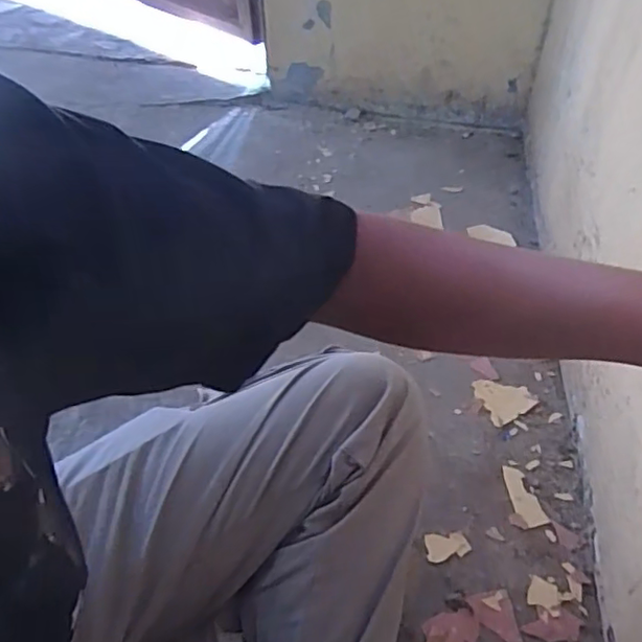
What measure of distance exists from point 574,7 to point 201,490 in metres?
1.031

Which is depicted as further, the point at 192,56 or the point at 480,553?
the point at 192,56

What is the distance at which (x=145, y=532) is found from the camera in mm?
536

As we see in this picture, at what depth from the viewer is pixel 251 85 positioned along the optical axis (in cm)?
157.2

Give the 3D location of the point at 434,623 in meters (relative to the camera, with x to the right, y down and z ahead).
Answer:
(0.125, 0.330, 0.665)

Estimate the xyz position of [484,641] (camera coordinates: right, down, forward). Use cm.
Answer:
(17.6, 34.4, 65.0)

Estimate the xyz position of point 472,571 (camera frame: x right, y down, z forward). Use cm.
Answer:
(17.4, 28.7, 69.6)

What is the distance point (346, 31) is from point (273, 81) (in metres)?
0.207

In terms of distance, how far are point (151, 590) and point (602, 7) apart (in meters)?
0.961

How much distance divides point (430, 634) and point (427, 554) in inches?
3.42

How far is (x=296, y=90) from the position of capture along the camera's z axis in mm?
1462

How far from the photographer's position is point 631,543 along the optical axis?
60.1cm

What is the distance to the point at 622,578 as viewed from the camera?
0.615 m

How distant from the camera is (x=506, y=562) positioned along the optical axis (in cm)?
70.4

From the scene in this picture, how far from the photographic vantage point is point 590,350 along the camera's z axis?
32.7cm

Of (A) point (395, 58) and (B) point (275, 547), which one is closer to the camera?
(B) point (275, 547)

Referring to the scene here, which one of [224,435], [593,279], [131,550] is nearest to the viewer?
[593,279]

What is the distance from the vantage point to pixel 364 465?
21.70 inches

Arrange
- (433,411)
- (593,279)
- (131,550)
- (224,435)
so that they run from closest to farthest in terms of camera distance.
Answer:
(593,279), (131,550), (224,435), (433,411)

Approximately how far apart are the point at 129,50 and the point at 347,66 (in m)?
0.625

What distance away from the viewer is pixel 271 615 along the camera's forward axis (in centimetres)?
53.1

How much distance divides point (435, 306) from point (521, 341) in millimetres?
54
